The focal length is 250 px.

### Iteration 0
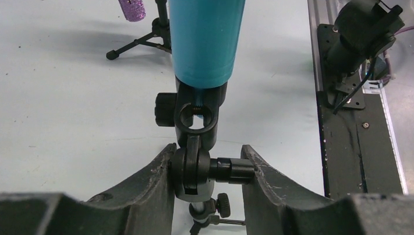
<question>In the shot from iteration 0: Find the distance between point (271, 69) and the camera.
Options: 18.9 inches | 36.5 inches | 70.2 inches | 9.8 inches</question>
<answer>18.9 inches</answer>

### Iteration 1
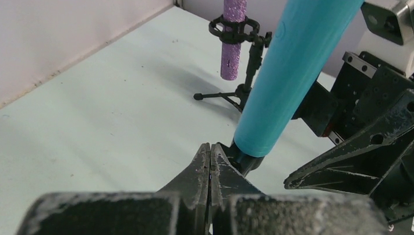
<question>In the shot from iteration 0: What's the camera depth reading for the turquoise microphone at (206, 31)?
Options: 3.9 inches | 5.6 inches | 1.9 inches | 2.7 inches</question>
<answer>3.9 inches</answer>
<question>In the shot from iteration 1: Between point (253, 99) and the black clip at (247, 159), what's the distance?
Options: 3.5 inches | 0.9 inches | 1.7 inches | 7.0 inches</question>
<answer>1.7 inches</answer>
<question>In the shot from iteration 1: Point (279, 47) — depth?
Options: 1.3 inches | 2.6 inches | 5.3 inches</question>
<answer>5.3 inches</answer>
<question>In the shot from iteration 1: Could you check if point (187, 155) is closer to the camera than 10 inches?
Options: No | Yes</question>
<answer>No</answer>
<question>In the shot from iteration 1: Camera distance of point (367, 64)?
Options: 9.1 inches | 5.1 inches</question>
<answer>9.1 inches</answer>
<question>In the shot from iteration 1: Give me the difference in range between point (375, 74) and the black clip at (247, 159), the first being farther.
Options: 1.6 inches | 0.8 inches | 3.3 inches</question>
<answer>1.6 inches</answer>
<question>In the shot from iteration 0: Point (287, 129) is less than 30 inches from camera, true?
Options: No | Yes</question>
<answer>Yes</answer>
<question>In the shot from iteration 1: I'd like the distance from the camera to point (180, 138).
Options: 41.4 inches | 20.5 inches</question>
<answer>20.5 inches</answer>
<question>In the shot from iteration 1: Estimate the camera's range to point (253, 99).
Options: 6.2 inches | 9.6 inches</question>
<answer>6.2 inches</answer>
